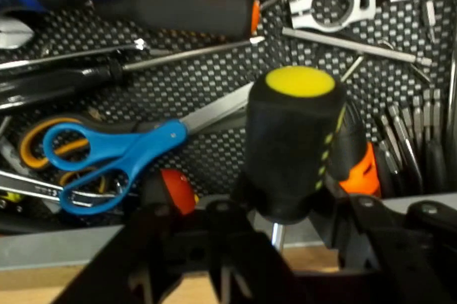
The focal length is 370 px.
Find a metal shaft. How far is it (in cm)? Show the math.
Position in the image: (376, 50)
Endpoints: (282, 30), (431, 63)
Apparent size = sqrt((431 - 282)^2 + (63 - 30)^2) = 153 px
Actual size: about 10.3 cm
Distance = focal length * actual size / apparent size = 370 * 10.3 / 153 = 24.9 cm
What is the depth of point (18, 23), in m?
0.237
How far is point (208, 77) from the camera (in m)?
0.263
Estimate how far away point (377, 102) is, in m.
0.262
